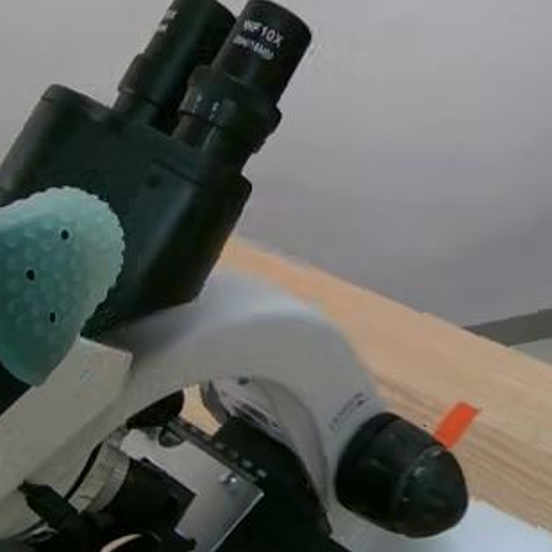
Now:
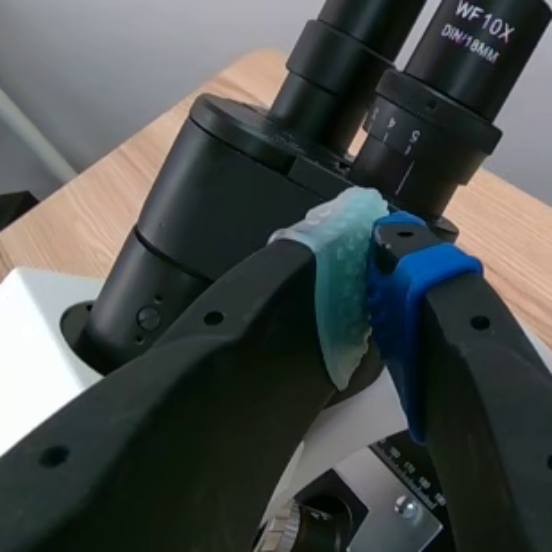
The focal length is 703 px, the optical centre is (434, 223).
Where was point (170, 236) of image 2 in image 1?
[23, 181]
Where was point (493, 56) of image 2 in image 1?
[270, 55]
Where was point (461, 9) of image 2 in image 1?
[246, 25]
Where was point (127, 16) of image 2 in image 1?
out of view
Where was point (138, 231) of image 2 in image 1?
out of view
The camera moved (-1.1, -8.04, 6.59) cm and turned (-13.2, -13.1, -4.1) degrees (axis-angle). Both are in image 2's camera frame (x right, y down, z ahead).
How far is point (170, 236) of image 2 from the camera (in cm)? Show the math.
Same point in image 1: (23, 181)
Lens distortion: too large to triangulate
Depth ≈ 17.9 cm
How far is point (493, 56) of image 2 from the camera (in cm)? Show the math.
Same point in image 1: (270, 55)
Lens distortion: small
Corrected for the turn = (270, 55) rotated by (13.2, 13.1, 4.1) degrees = (446, -130)
Shift in y = -130 - 56 = -186 px
Pixels from centre = -130 - 223 = -353 px
Depth = (focal length × move down - pixels from centre × move ahead) / shift = (703 × (-8.04) - (-353) × 6.59) / (-186) = (-5652.12 - (-2326.27)) / (-186) = -3325.85 / (-186) = 17.9 cm
